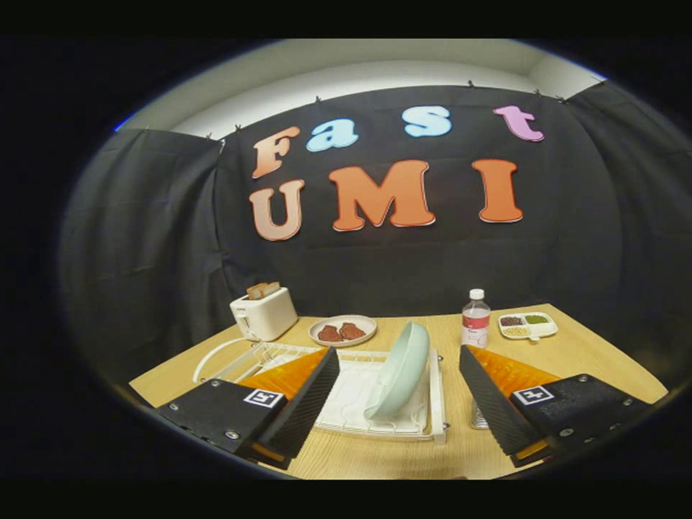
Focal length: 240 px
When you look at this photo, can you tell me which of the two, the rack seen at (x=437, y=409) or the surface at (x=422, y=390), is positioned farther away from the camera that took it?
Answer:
The surface at (x=422, y=390) is more distant.
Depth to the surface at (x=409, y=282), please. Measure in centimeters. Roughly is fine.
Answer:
Around 74 centimeters.
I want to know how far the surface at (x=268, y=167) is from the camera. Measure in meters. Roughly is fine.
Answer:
It's 0.88 meters away.
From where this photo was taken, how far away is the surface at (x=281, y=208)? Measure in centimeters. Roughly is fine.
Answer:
Maybe 88 centimeters.
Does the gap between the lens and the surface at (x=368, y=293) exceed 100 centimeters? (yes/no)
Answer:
no
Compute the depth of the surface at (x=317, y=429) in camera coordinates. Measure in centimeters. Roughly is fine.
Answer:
Estimated at 27 centimeters.
